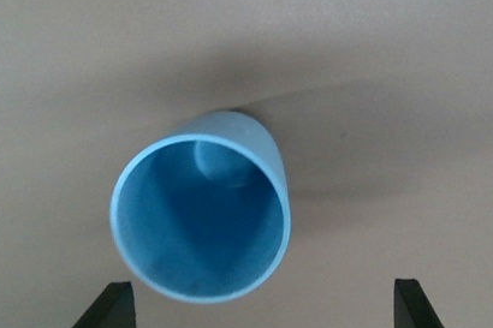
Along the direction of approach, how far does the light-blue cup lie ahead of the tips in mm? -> 124 millimetres
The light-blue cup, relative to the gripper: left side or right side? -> left
